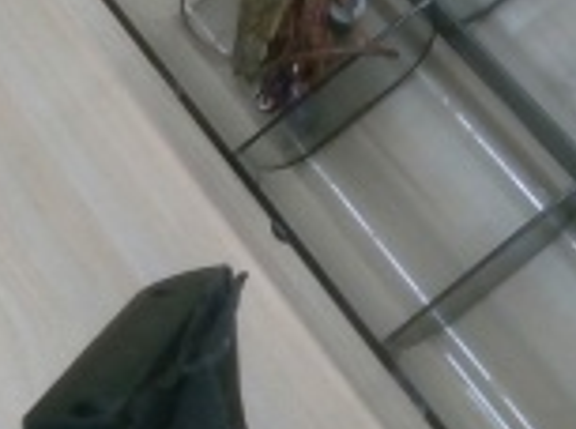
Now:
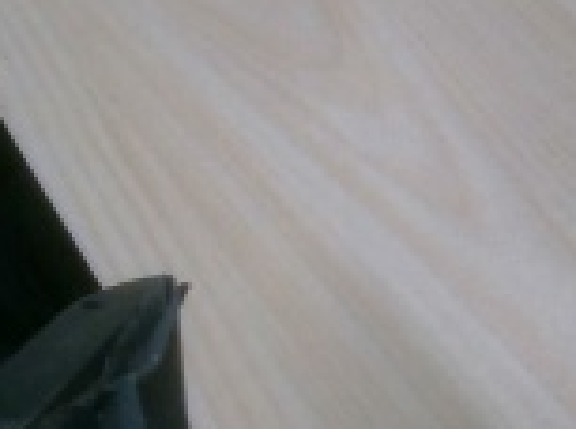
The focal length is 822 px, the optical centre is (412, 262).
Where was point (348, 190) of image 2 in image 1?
out of view
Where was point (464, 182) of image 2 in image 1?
out of view
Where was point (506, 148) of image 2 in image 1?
out of view
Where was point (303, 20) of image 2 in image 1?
out of view
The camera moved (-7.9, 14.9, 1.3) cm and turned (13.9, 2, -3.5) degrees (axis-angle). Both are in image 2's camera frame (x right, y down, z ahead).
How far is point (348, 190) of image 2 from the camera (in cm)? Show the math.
In image 1: out of view, so can't triangulate
Depth ≈ 15.7 cm
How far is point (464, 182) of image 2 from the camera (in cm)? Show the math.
In image 1: out of view, so can't triangulate
Depth ≈ 15.5 cm
